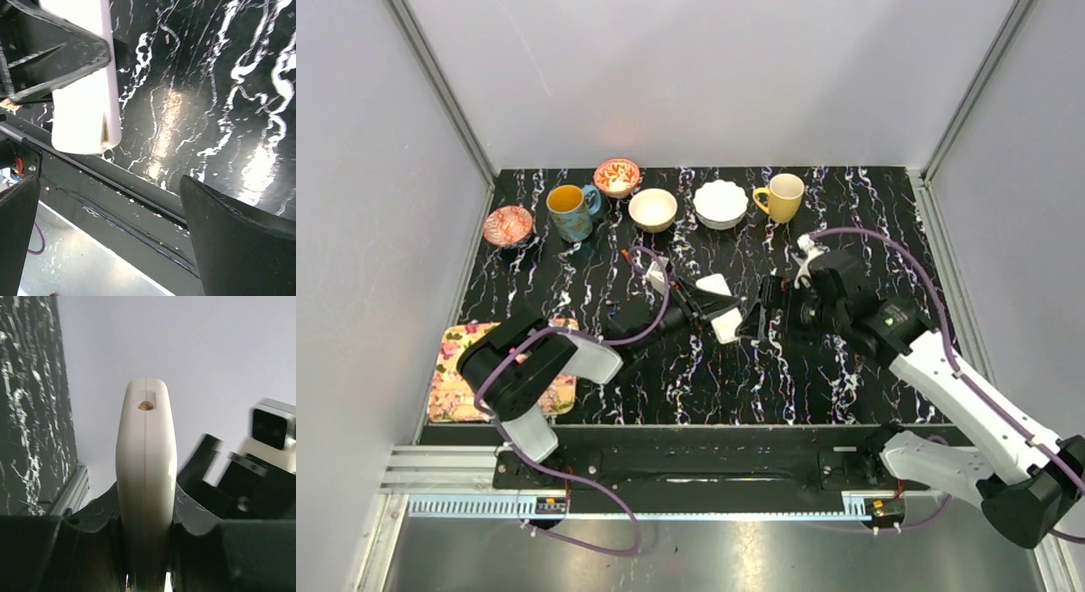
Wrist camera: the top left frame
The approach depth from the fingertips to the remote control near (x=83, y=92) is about 2in.
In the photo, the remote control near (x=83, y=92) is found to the left of the gripper.
